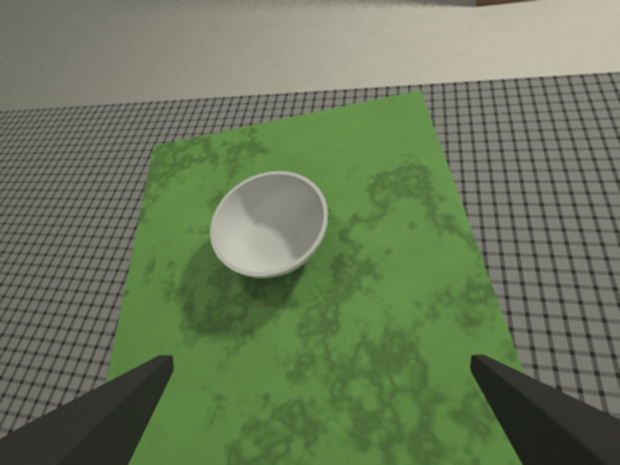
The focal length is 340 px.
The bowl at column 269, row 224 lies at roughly twenty-nine centimetres from the camera.
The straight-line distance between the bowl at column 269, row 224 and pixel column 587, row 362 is twenty-three centimetres.
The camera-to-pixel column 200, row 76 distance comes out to one hundred fifty-seven centimetres.
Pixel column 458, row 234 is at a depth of twenty-six centimetres.
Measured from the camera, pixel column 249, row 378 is twenty-four centimetres away.
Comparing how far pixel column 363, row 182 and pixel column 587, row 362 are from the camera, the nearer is pixel column 587, row 362.
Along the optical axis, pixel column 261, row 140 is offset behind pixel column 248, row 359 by ten centimetres.
